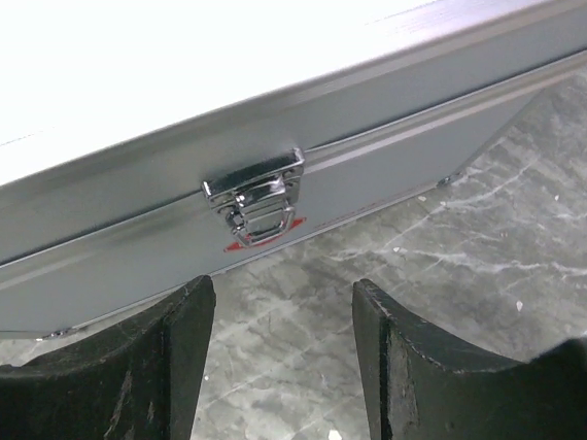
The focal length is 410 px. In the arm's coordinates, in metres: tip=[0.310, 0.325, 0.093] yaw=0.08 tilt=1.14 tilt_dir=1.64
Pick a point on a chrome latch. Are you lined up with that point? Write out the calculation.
Chrome latch: at (254, 198)
Where the gripper would land if it went straight down: (288, 304)
Error right in the image ≈ -0.011 m
Error up in the image ≈ 0.018 m
Image right, in the arm's axes = (cos(yaw), sin(yaw)) = (cos(0.08), sin(0.08)) = (0.997, 0.080)
Image up, in the arm's axes = (-sin(yaw), cos(yaw)) = (-0.080, 0.997)
Move = error right × image right + error up × image up = -0.011 × (0.997, 0.080) + 0.018 × (-0.080, 0.997) = (-0.012, 0.017) m
Goal = tip + move = (0.310, 0.325) + (-0.012, 0.017) = (0.298, 0.342) m
Distance to move = √((-0.012)² + 0.017²) = 0.021 m
Lined up (within 0.02 m)? 0.021 ≥ 0.02, so no
